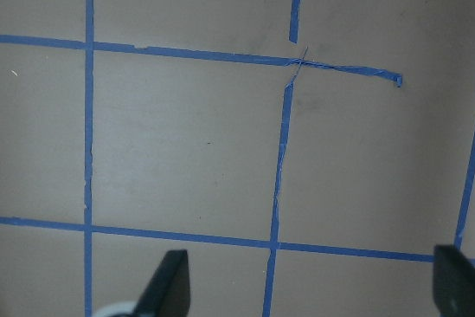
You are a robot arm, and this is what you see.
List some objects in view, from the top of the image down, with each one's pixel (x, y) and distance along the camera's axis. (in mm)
blue tape: [31, 41], 485 mm
blue tape: [3, 220], 525 mm
blue tape: [101, 229], 525 mm
blue tape: [284, 246], 524 mm

